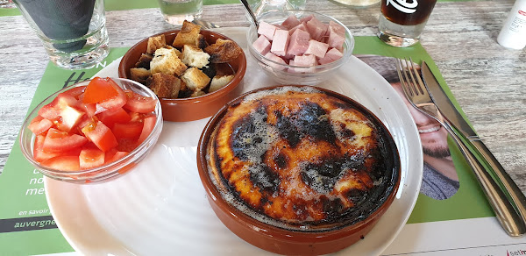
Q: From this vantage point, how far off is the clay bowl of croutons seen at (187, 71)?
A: 39.6cm
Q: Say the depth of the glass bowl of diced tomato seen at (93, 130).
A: 33.5cm
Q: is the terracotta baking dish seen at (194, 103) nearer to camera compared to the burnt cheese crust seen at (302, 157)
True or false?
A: False
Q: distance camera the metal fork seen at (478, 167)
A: 36.2cm
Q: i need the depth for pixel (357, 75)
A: 44.3cm
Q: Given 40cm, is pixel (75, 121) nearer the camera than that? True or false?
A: True
